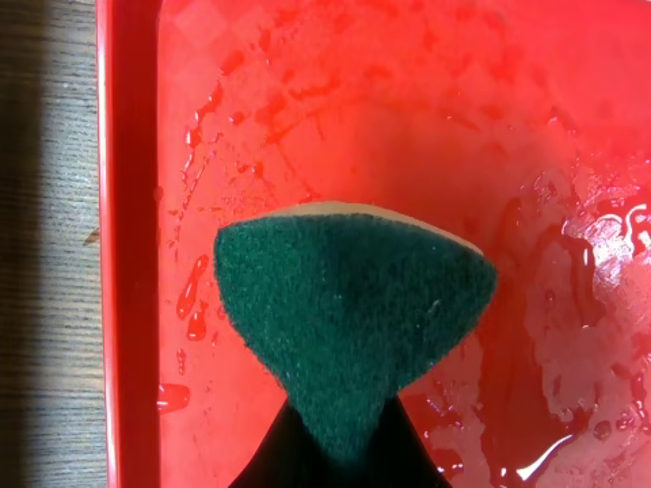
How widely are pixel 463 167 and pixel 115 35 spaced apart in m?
0.125

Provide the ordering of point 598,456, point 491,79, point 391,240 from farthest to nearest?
point 598,456
point 491,79
point 391,240

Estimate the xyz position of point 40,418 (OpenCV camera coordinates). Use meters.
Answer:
(-0.100, 0.061, 0.157)

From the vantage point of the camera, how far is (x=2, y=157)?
0.143m

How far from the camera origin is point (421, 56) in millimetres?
155

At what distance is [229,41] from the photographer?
0.480ft

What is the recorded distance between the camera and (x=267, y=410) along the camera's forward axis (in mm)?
169

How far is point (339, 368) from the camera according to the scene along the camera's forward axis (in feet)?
0.233

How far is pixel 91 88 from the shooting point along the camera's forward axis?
0.144 meters

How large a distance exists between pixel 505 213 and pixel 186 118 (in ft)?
0.401

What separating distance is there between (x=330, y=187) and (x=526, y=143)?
7.9 centimetres

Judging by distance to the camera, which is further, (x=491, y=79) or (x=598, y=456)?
(x=598, y=456)

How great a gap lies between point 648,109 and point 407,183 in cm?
10.6

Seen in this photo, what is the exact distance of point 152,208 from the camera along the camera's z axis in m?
0.151

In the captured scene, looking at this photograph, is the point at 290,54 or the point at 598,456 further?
the point at 598,456

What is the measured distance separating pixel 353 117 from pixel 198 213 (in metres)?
0.064

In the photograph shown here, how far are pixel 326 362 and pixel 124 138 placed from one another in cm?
11.0

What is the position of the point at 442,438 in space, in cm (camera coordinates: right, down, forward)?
(4.9, 8.2, 18.2)

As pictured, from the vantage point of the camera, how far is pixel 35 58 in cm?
14.0

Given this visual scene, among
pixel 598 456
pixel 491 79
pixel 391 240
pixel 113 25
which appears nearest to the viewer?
pixel 391 240

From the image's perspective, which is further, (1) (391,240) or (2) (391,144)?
(2) (391,144)

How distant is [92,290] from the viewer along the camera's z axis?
0.153m

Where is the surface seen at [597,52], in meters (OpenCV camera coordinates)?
(0.105, -0.074, 0.164)
